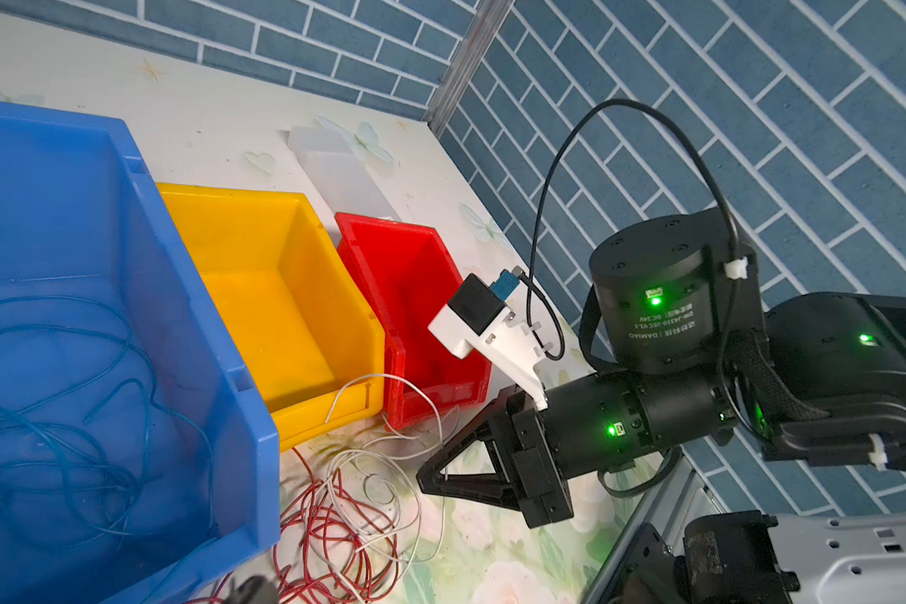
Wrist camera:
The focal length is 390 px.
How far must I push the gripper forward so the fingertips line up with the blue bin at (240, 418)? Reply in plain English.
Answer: Something like 9.0 centimetres.
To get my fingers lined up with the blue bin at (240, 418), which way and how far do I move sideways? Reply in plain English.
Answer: Close to 9.7 centimetres left.
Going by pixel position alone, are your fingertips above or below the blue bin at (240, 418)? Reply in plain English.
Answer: The fingertips appear below the blue bin at (240, 418) in the picture.
